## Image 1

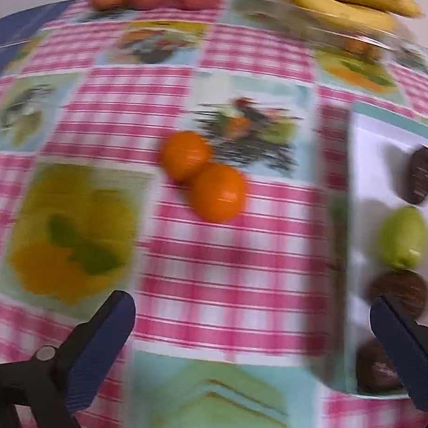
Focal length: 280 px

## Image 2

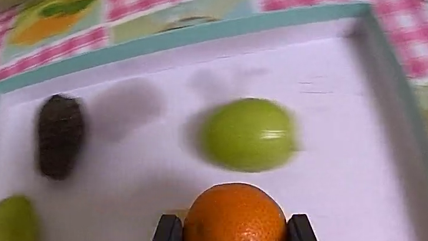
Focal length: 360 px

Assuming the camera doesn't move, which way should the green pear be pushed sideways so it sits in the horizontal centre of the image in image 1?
left

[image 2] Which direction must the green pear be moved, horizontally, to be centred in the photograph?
right

